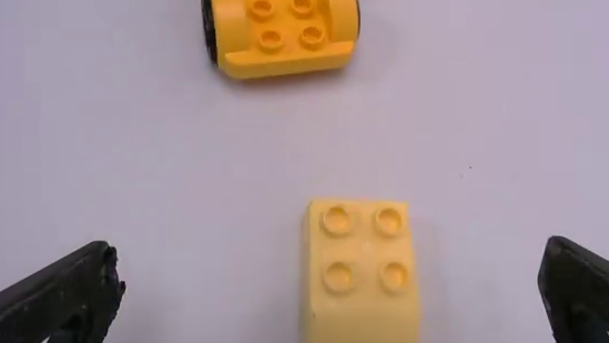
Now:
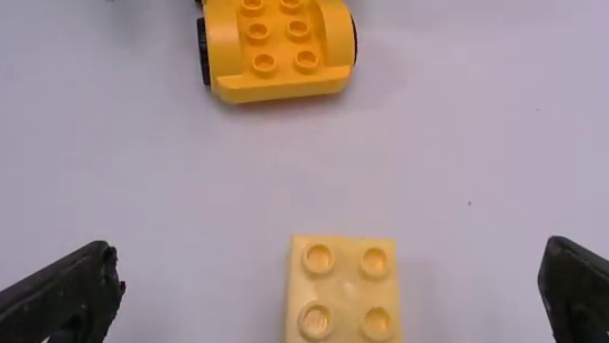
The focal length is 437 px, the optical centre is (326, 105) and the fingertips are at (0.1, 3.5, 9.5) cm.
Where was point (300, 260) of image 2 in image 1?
[319, 222]
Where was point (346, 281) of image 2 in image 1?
[363, 240]
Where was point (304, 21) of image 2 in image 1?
out of view
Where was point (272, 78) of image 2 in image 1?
[278, 54]
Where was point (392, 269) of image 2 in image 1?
[406, 227]
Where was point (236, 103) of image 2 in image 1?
[244, 79]
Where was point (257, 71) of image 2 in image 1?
[264, 47]
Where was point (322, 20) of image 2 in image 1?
out of view
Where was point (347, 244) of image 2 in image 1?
[363, 206]
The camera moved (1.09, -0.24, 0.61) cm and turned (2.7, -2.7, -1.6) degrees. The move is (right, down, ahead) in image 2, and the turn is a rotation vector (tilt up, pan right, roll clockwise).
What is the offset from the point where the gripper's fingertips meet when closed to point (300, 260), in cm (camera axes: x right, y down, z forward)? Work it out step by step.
Match in image 1: (319, 222)
Lens distortion: small
With the camera's turn undone = (319, 222) rotated by (-2.7, 2.7, 1.6) degrees = (336, 244)
Disparity in x = 336 − 300 = 36 px
Pixels from centre = 336 − 326 = 10 px
Depth = (focal length × move right − pixels from centre × move ahead) / disparity = (437 × 1.09 − 10 × 0.61) / 36 = (476.33 − 6.1) / 36 = 470.23 / 36 = 13.1 cm
Right of the camera = (x − centre x) × depth / focal length = (300 − 326) × 13.1 / 437 = -0.8 cm
Down from the camera = (y − centre y) × depth / focal length = (260 − 105) × 13.1 / 437 = 4.6 cm
Offset = (right, down, depth) − fingertips = (-0.8, 4.6, 13.1) − (0.1, 3.5, 9.5) = (-0.9, 1.1, 3.6) cm
Is that point where the fingertips would close? no
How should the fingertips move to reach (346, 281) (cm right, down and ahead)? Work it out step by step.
Match in image 1: (363, 240)
Lens distortion: small
With the camera's turn undone = (363, 240) rotated by (-2.7, 2.7, 1.6) degrees = (380, 265)
Disparity in x = 380 − 346 = 34 px
Pixels from centre = 380 − 326 = 54 px
Depth = (focal length × move right − pixels from centre × move ahead) / disparity = (437 × 1.09 − 54 × 0.61) / 34 = (476.33 − 32.94) / 34 = 443.39 / 34 = 13.0 cm
Right of the camera = (x − centre x) × depth / focal length = (346 − 326) × 13.0 / 437 = 0.6 cm
Down from the camera = (y − centre y) × depth / focal length = (281 − 105) × 13.0 / 437 = 5.2 cm
Offset = (right, down, depth) − fingertips = (0.6, 5.2, 13.0) − (0.1, 3.5, 9.5) = (0.5, 1.7, 3.5) cm
Is that point where the fingertips would close? no
